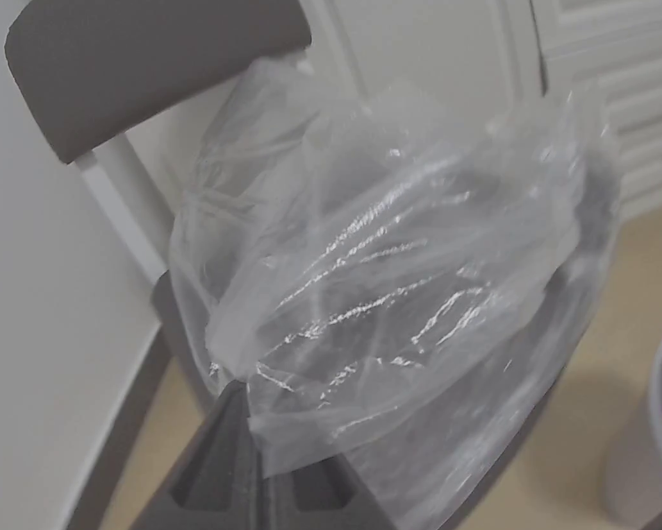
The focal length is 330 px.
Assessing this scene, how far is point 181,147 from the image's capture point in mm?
572

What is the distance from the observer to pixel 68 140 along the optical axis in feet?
0.838

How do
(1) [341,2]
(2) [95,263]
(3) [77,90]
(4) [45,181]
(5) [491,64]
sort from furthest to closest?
(2) [95,263], (4) [45,181], (5) [491,64], (1) [341,2], (3) [77,90]

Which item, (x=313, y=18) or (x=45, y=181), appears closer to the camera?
(x=313, y=18)

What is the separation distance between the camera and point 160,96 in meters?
0.306

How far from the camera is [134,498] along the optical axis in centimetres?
56.2

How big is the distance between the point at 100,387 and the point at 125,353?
0.376 feet

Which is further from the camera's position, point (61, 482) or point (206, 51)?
point (61, 482)

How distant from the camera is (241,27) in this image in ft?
1.120

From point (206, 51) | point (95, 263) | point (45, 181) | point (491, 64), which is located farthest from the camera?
point (95, 263)

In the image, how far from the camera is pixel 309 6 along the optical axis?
0.429 meters

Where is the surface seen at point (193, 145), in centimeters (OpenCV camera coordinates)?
(-26.0, -22.6, 56.9)

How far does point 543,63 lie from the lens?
19.06 inches

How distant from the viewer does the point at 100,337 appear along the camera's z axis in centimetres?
65.6

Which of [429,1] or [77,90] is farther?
[429,1]

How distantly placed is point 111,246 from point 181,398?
0.428m

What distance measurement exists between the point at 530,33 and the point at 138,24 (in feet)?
1.998

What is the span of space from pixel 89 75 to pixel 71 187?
0.530 meters

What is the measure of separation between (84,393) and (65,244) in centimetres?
33.7

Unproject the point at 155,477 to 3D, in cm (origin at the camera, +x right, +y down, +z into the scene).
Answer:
(-34.9, 47.4, 59.8)

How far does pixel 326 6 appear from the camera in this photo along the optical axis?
0.429 meters

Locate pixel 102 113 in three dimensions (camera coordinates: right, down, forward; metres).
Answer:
(-0.234, -0.154, 0.267)

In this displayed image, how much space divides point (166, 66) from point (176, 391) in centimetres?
76.0
